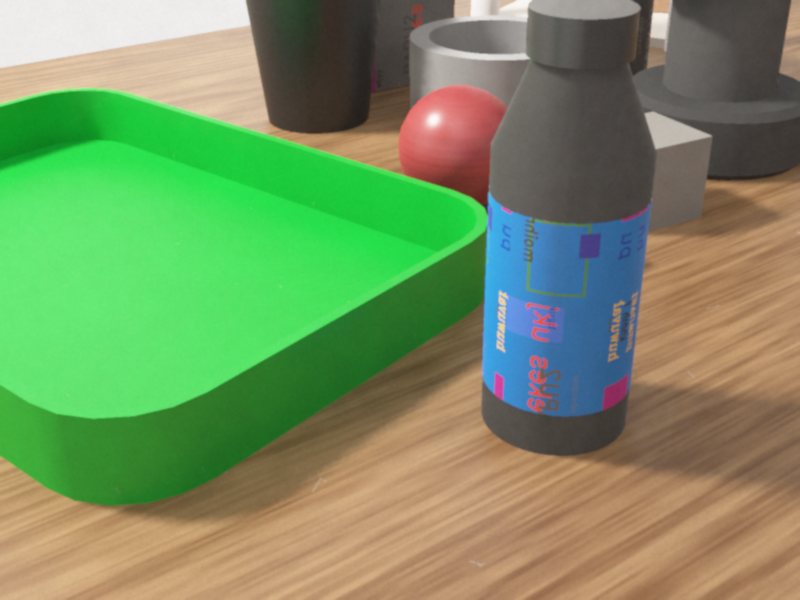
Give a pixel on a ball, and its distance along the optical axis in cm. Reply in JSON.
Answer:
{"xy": [452, 139], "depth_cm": 45.5}

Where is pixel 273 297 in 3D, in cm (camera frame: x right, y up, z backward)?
(-5.0, 0.1, -40.9)

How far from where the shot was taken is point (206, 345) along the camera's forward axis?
37.8 centimetres

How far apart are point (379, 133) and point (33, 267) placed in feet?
0.727

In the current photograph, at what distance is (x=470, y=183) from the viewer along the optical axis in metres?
0.462

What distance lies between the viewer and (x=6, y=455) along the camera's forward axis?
322 millimetres

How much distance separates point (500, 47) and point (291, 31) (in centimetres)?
13.8

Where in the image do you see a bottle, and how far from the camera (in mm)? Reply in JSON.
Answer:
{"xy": [567, 233], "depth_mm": 287}

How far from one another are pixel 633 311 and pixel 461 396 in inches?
2.80

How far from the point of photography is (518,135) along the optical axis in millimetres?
287

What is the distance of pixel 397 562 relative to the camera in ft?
0.927

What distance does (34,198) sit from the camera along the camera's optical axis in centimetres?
49.9

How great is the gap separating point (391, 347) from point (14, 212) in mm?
219

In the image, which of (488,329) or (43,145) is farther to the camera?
(43,145)

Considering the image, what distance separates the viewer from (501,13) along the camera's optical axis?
0.803 metres

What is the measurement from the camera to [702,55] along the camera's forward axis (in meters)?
0.512

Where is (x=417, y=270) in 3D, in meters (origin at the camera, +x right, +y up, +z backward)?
(0.006, 0.010, -0.367)

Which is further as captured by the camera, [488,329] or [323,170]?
[323,170]

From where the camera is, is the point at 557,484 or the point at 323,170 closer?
the point at 557,484
